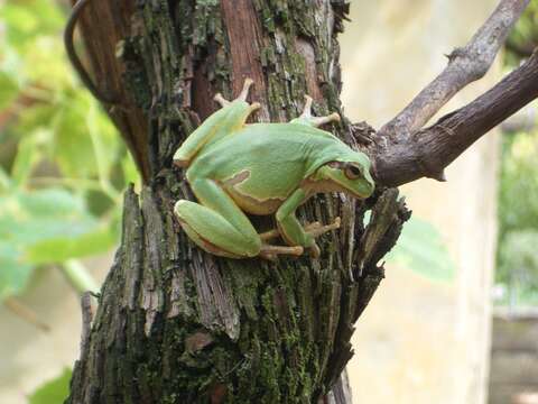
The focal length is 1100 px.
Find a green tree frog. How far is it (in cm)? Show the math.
Location: (263, 180)
Edges: (176, 204), (367, 157)
Span in pixels = sqrt((367 - 176)^2 + (204 - 157)^2) = 197 px
True span ≈ 4.3 cm
Distance from the camera = focal length * true span / span in pixels = 1100 * 4.3 / 197 = 24.0 cm
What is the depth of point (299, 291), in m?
0.233
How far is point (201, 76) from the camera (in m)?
0.261
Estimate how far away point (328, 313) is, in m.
0.234
